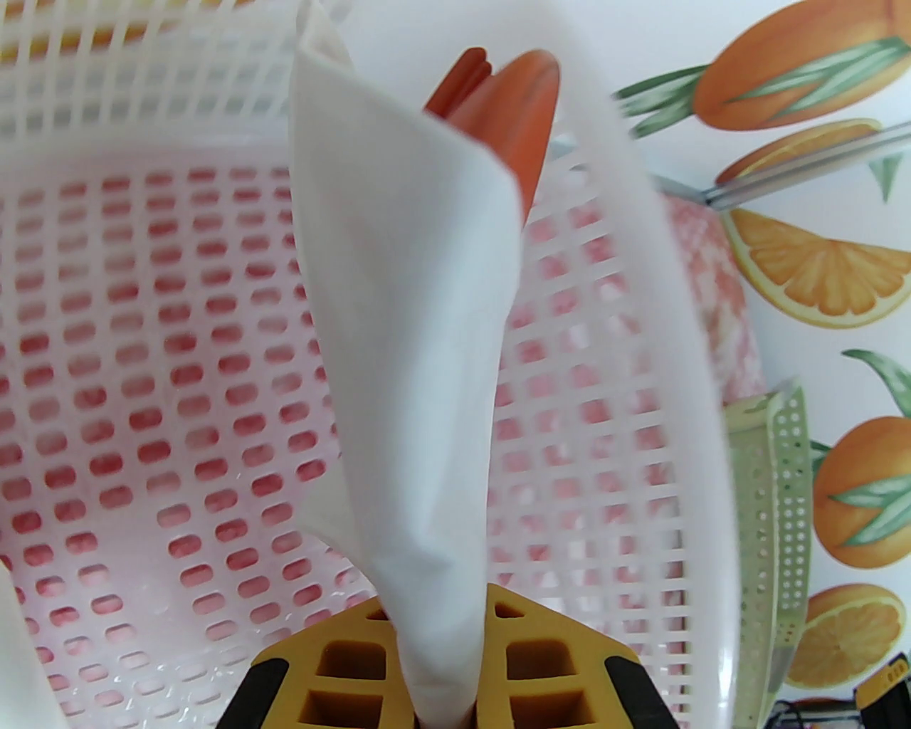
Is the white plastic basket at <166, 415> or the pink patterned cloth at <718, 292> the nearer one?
The white plastic basket
